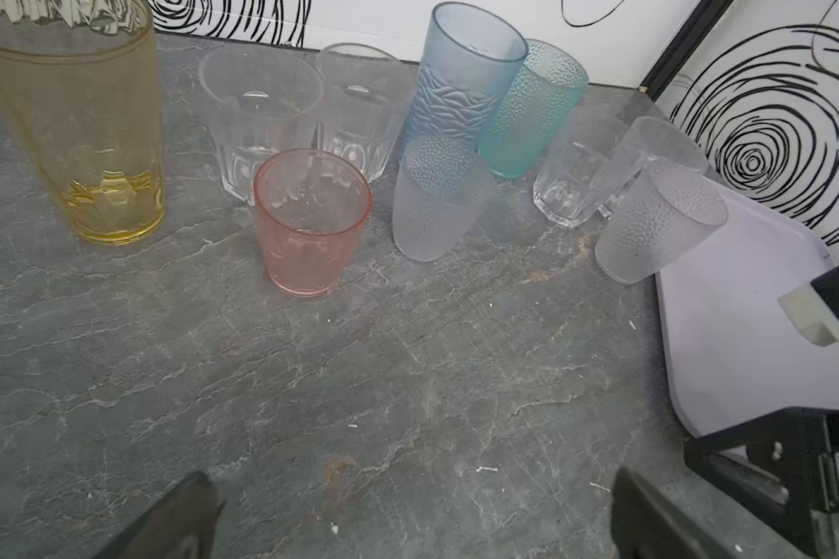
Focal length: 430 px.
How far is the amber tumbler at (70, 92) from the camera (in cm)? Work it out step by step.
True span ≈ 8.5 cm
Edge pixels: (9, 129), (154, 44)
Span in the image = √((154 − 9)² + (129 − 44)²) = 168 px
Distance = focal length × true span / span in the image = 430 × 8.5 / 168 = 21.8 cm
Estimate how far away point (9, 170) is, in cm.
30.8
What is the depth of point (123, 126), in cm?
23.2
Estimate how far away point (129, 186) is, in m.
0.264
